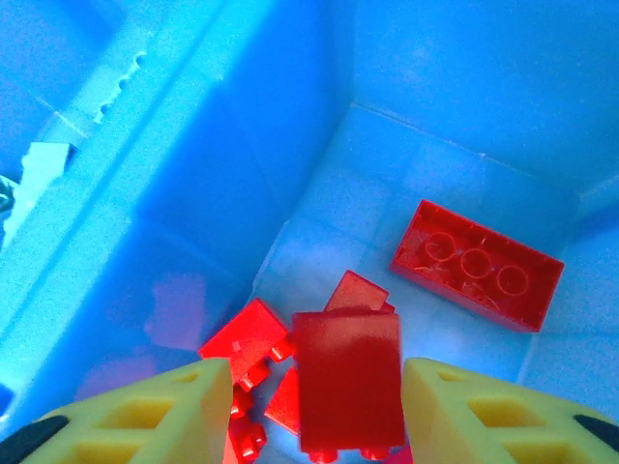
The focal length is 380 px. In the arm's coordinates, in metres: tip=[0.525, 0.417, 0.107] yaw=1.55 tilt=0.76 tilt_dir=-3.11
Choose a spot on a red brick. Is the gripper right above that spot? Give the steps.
Red brick: pixel (348, 387)
Spot straight below the gripper: (320, 371)
Error right in the picture ≈ 0.008 m
Error up in the picture ≈ -0.005 m
Picture right, in the arm's axes = (cos(yaw), sin(yaw)) = (cos(1.55), sin(1.55)) = (0.021, 1.000)
Picture up, in the arm's axes = (-sin(yaw), cos(yaw)) = (-1.000, 0.021)
Move = error right × picture right + error up × picture up = 0.008 × (0.021, 1.000) + (-0.005) × (-1.000, 0.021) = (0.005, 0.008) m
Goal = tip + move = (0.525, 0.417) + (0.005, 0.008) = (0.530, 0.425) m
Length of the move = √(0.005² + 0.008²) = 0.009 m
Lined up (within 0.02 m)? 0.009 < 0.02, so yes
